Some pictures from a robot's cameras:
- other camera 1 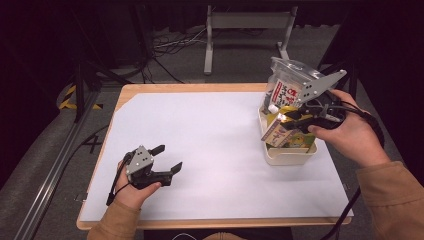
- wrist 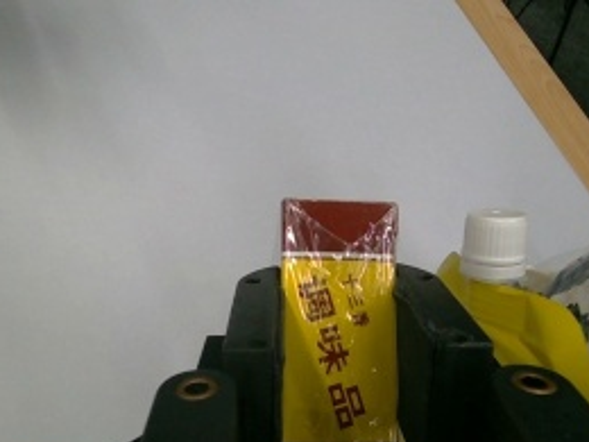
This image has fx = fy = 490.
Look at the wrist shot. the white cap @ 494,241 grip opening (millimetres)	19
